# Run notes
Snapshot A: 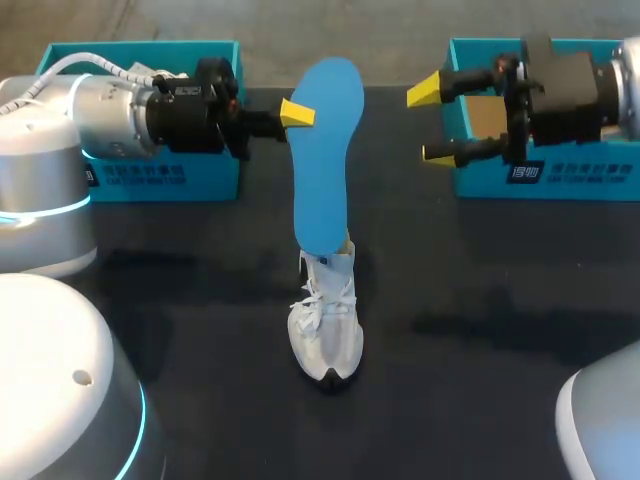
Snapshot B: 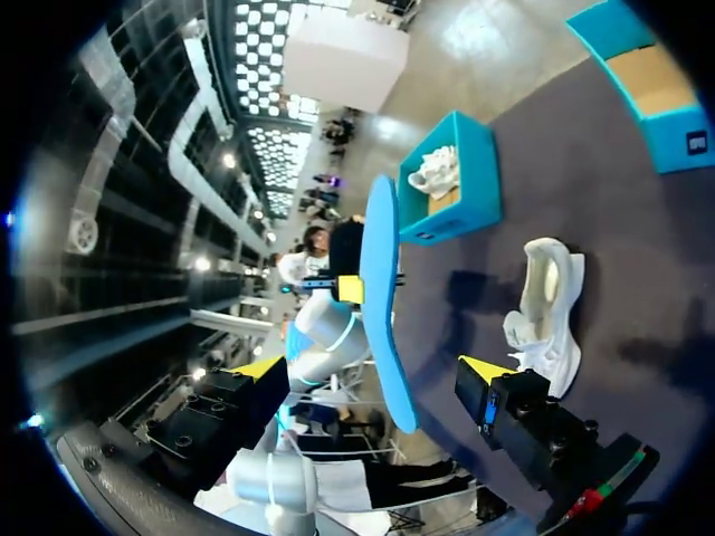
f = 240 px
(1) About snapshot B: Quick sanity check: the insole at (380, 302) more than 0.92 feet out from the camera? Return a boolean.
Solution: false
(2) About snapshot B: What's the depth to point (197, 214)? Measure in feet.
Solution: 16.7 feet
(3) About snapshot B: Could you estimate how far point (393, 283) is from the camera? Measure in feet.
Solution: 0.6 feet
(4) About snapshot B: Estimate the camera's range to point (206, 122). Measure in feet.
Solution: 13.6 feet
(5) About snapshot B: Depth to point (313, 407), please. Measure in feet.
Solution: 8.8 feet
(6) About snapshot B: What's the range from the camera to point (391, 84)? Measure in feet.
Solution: 14.1 feet
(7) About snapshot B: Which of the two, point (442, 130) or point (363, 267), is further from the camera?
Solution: point (442, 130)
